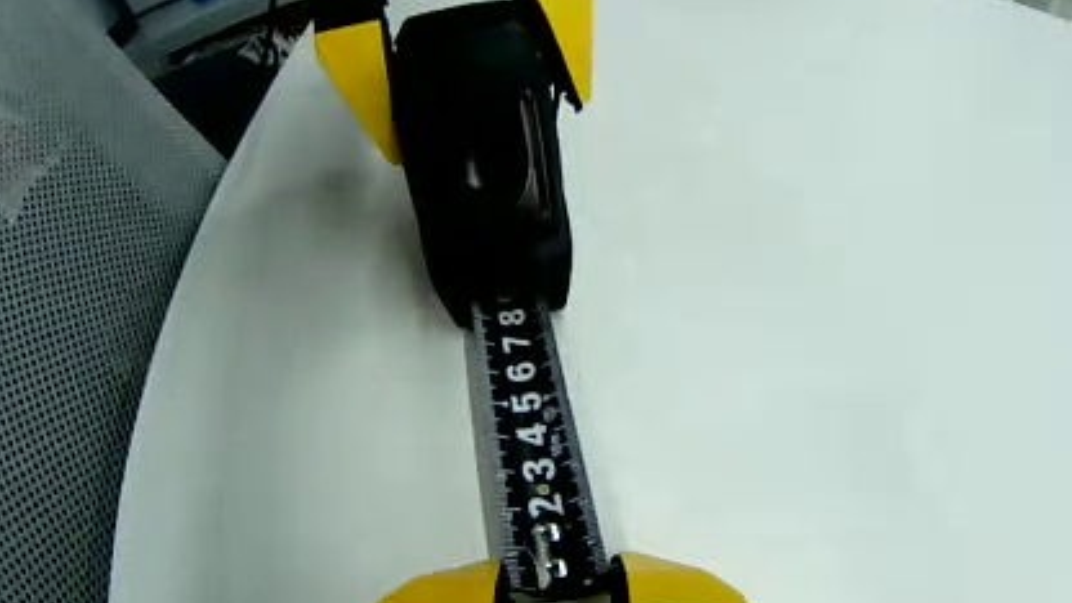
Q: Ignore everything else; how wide is the tape measure?
A) 0.9 cm
B) 4.1 cm
C) 2.4 cm
D) 1.4 cm
A: C
